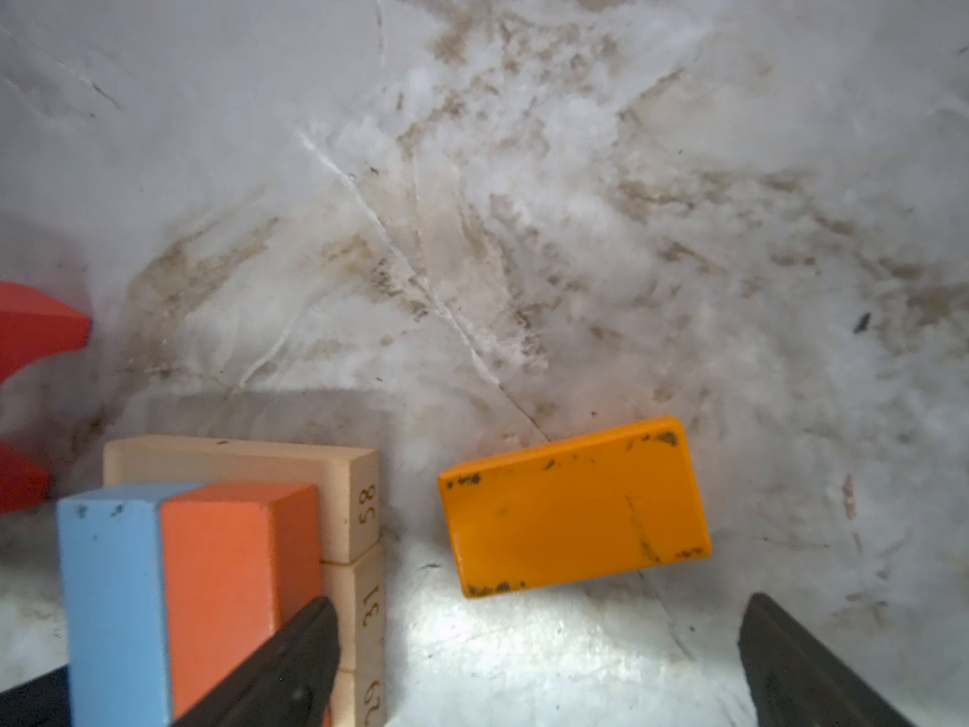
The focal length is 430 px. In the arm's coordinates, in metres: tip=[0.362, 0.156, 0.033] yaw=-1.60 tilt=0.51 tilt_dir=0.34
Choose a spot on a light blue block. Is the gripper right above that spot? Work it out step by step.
Light blue block: pixel (109, 525)
Going straight down, the gripper lands at: (549, 582)
Gap right in the picture ≈ -0.096 m
Gap up in the picture ≈ 0.019 m
Picture right, in the arm's axes = (cos(yaw), sin(yaw)) = (cos(-1.60), sin(-1.60)) = (-0.029, -1.000)
Picture up, in the arm's axes = (-sin(yaw), cos(yaw)) = (1.000, -0.029)
Move = gap right × picture right + gap up × picture up = -0.096 × (-0.029, -1.000) + 0.019 × (1.000, -0.029) = (0.022, 0.095) m
Target = tip + move = (0.362, 0.156) + (0.022, 0.095) = (0.384, 0.251) m
Distance to move = √(0.022² + 0.095²) = 0.098 m
Lined up (within 0.02 m)? 0.098 ≥ 0.02, so no
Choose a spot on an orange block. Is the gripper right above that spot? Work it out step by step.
Orange block: pixel (585, 507)
Going straight down, the gripper lands at: (549, 582)
Gap right in the picture ≈ 0.010 m
Gap up in the picture ≈ 0.023 m
Picture right, in the arm's axes = (cos(yaw), sin(yaw)) = (cos(-1.60), sin(-1.60)) = (-0.029, -1.000)
Picture up, in the arm's axes = (-sin(yaw), cos(yaw)) = (1.000, -0.029)
Move = gap right × picture right + gap up × picture up = 0.010 × (-0.029, -1.000) + 0.023 × (1.000, -0.029) = (0.023, -0.011) m
Target = tip + move = (0.362, 0.156) + (0.023, -0.011) = (0.385, 0.145) m
Distance to move = √(0.023² + (-0.011)²) = 0.025 m
Lined up (within 0.02 m)? 0.025 ≥ 0.02, so no
